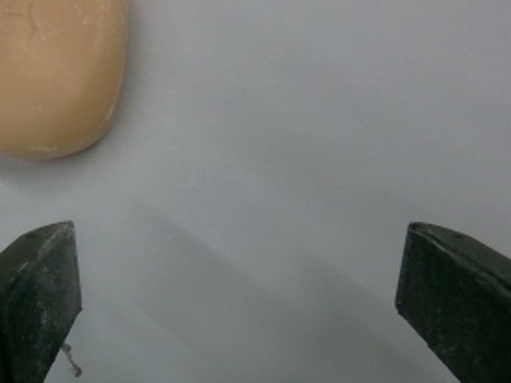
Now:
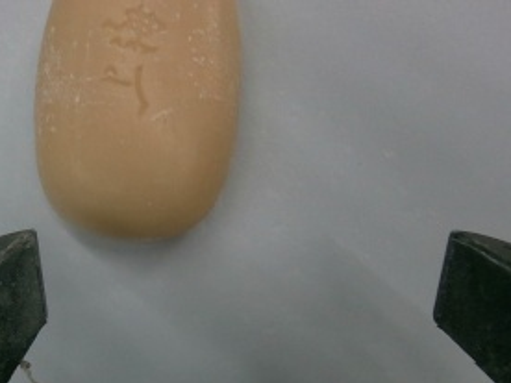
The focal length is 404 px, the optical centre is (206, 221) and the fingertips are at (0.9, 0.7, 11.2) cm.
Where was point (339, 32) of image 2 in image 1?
out of view
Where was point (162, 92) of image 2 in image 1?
[50, 19]
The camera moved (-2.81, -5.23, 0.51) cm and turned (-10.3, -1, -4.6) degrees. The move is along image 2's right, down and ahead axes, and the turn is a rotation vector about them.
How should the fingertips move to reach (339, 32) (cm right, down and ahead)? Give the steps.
Match in image 1: out of view, so can't triangulate
Estimated depth ≈ 13.1 cm
Right of the camera = (x - centre x) × depth / focal length = (339 - 206) × 13.1 / 404 = 4.3 cm
Down from the camera = (y - centre y) × depth / focal length = (32 - 221) × 13.1 / 404 = -6.1 cm
Offset = (right, down, depth) - fingertips = (4.3, -6.1, 13.1) - (0.9, 0.7, 11.2) = (3.4, -6.8, 1.9) cm
Would closing now pinch that exact spot? no
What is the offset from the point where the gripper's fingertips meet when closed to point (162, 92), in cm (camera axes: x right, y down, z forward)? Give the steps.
Match in image 1: (50, 19)
Lens distortion: small
Corrected for the turn = (50, 19) rotated by (10.3, 1, 4.6) degrees = (61, -94)
Parallax in y = -94 - 92 = -186 px
Pixels from centre = -94 - 221 = -315 px
Depth = (focal length × move down - pixels from centre × move ahead) / parallax = (404 × (-5.23) - (-315) × 0.51) / (-186) = (-2112.92 - (-160.65)) / (-186) = -1952.27 / (-186) = 10.5 cm
Right of the camera = (x - centre x) × depth / focal length = (162 - 206) × 10.5 / 404 = -1.1 cm
Down from the camera = (y - centre y) × depth / focal length = (92 - 221) × 10.5 / 404 = -3.4 cm
Offset = (right, down, depth) - fingertips = (-1.1, -3.4, 10.5) - (0.9, 0.7, 11.2) = (-2.0, -4.1, -0.7) cm
Would closing now pinch that exact spot? no
